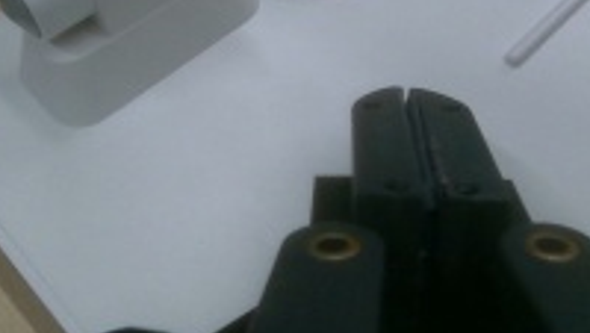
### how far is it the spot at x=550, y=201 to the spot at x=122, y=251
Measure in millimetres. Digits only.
75

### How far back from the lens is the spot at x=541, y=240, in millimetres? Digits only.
69

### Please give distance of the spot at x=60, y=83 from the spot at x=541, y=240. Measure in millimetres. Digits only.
88

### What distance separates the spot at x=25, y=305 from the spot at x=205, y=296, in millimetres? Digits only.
37

